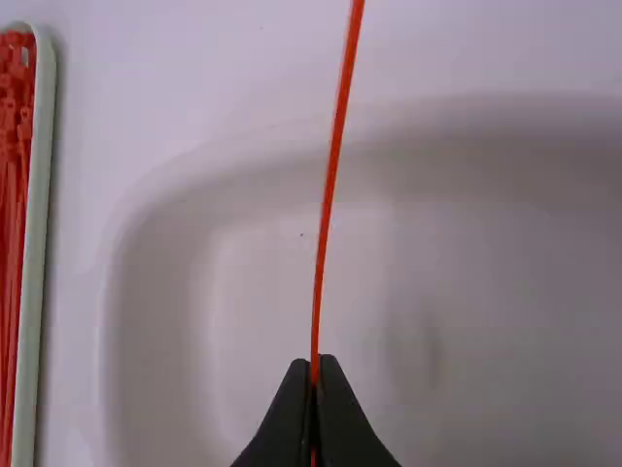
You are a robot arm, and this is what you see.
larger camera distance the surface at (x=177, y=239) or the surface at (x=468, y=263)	the surface at (x=177, y=239)
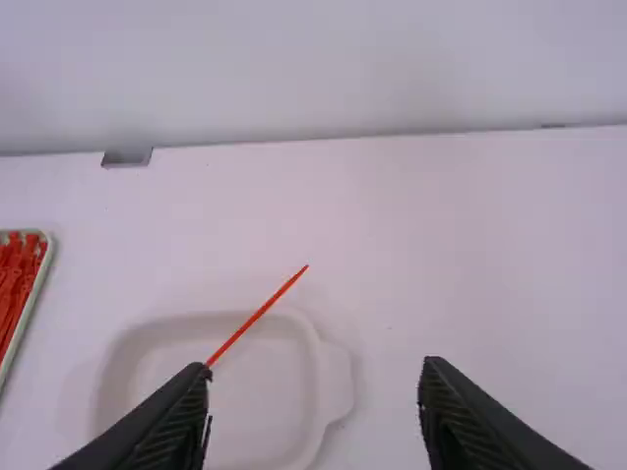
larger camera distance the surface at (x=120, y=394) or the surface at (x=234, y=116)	the surface at (x=234, y=116)
